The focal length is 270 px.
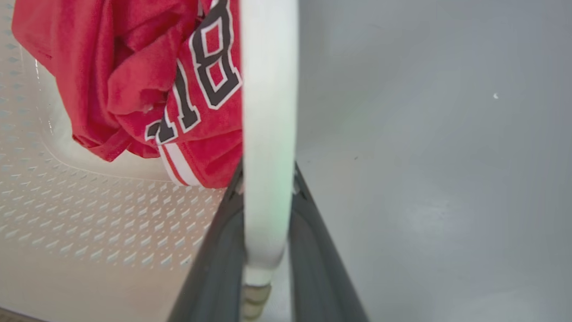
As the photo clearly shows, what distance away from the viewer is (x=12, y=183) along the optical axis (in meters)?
0.216

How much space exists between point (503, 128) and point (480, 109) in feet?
0.083

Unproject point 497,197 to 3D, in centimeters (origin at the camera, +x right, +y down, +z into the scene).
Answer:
(18.7, 3.2, 25.0)

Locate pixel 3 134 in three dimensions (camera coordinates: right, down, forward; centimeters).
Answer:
(-27.4, -2.4, 22.5)

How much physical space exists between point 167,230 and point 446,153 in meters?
0.242

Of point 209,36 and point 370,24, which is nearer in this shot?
point 209,36

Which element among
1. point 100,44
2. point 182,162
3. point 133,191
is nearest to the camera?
point 100,44

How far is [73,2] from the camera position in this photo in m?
0.134

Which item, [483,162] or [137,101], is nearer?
[137,101]

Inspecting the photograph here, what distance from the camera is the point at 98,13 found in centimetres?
13.3

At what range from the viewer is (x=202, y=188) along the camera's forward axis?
0.752 feet

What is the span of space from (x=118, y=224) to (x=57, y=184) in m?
0.091

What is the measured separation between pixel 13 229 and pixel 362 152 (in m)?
0.296

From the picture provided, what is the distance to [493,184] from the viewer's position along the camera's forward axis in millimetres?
246

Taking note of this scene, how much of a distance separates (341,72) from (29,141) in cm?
31.6

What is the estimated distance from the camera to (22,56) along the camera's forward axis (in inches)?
8.99

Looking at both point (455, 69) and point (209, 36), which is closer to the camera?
point (209, 36)

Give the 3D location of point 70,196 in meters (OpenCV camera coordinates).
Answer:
(-0.204, 0.034, 0.234)

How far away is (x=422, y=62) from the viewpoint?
0.225m

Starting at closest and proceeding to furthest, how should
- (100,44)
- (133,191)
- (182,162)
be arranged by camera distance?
(100,44) < (182,162) < (133,191)

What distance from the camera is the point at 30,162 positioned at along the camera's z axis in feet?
0.776

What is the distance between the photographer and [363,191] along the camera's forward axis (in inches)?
10.29

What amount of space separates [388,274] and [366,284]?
0.082 feet
